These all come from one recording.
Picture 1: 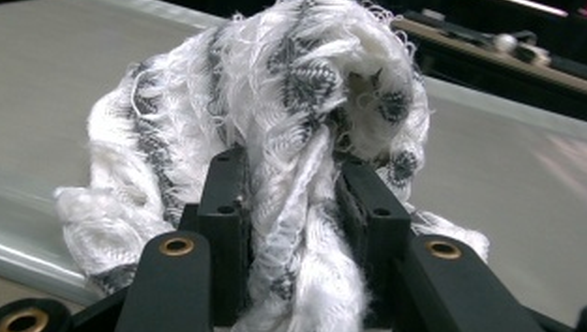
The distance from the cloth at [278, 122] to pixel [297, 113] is 5 mm.
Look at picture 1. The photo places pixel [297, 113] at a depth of 94 mm.
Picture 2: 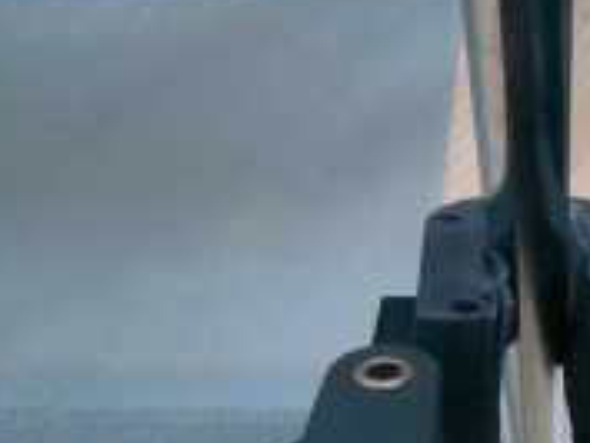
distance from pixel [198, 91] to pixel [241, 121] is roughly 31 mm
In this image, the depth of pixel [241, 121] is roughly 278 mm.
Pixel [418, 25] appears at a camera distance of 298 mm.
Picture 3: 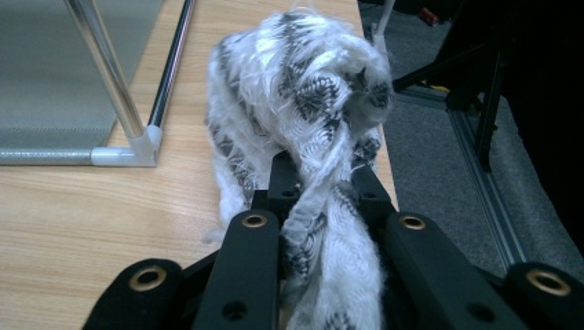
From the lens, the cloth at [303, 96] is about 91 mm away.
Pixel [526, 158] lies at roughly 1114 mm from the camera.
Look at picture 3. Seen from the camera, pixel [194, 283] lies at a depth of 67 mm.
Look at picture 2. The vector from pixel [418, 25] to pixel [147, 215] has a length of 134 mm.
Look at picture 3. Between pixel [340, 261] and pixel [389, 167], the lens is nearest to pixel [340, 261].
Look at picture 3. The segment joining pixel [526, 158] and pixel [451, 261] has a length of 1355 mm.
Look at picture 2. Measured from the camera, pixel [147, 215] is 252 mm away.
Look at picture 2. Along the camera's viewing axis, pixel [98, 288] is 233 mm out.
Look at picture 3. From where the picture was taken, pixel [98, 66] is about 134 mm away.
